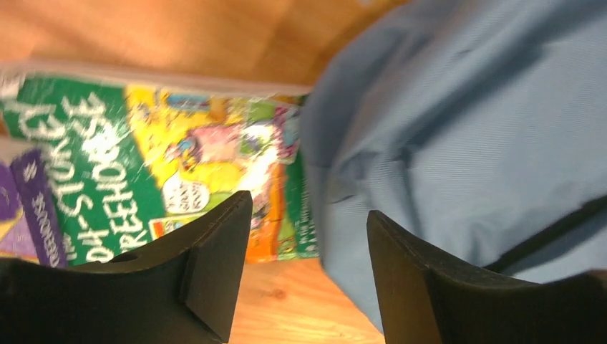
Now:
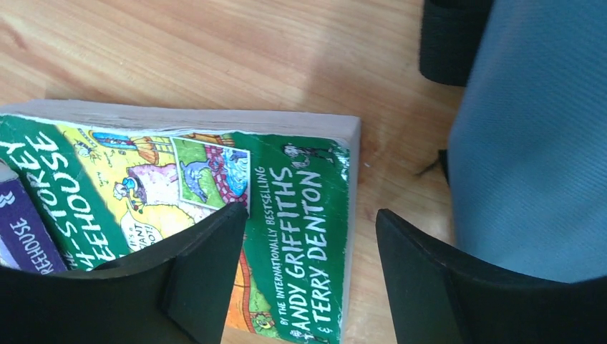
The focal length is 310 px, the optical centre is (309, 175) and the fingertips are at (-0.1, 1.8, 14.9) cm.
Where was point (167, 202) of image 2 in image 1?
[222, 159]
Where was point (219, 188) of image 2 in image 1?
[274, 141]
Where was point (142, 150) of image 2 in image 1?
[213, 112]
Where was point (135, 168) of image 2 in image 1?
[198, 128]
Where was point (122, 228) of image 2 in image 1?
[163, 191]
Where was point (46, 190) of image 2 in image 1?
[63, 162]
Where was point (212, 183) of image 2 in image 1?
[269, 137]
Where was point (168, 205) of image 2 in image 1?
[222, 161]
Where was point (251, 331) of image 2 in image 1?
[274, 259]
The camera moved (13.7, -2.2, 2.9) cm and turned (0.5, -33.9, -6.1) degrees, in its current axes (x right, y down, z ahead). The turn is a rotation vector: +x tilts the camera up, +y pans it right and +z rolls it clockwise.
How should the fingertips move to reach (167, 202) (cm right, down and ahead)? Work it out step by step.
In image 1: (222, 159)
Lens distortion: small
Without the rotation = (222, 159) rotated by (-0.5, 33.9, 6.1) degrees = (413, 162)
Shift in x = 413 - 167 = 246 px
Pixels from centre = 413 - 309 = 104 px
Depth = (focal length * move right - pixels from centre * move ahead) / shift = (310 * 13.7 - 104 * 2.9) / 246 = (4247 - 301.6) / 246 = 3945.4 / 246 = 16.0 cm
Right of the camera = (x - centre x) * depth / focal length = (167 - 309) * 16.0 / 310 = -7.3 cm
Down from the camera = (y - centre y) * depth / focal length = (202 - 175) * 16.0 / 310 = 1.4 cm
Offset = (right, down, depth) - fingertips = (-7.3, 1.4, 16.0) - (-0.1, 1.8, 14.9) = (-7.2, -0.4, 1.1) cm
Would closing now pinch that exact spot? no
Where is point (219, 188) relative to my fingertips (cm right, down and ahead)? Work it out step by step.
In image 1: (274, 141)
Lens distortion: small
Without the rotation = (274, 141) rotated by (-0.5, 33.9, 6.1) degrees = (474, 147)
Shift in x = 474 - 219 = 255 px
Pixels from centre = 474 - 309 = 165 px
Depth = (focal length * move right - pixels from centre * move ahead) / shift = (310 * 13.7 - 165 * 2.9) / 255 = (4247 - 478.5) / 255 = 3768.5 / 255 = 14.8 cm
Right of the camera = (x - centre x) * depth / focal length = (219 - 309) * 14.8 / 310 = -4.3 cm
Down from the camera = (y - centre y) * depth / focal length = (188 - 175) * 14.8 / 310 = 0.6 cm
Offset = (right, down, depth) - fingertips = (-4.3, 0.6, 14.8) - (-0.1, 1.8, 14.9) = (-4.2, -1.2, -0.1) cm
Would closing now pinch that exact spot? maybe
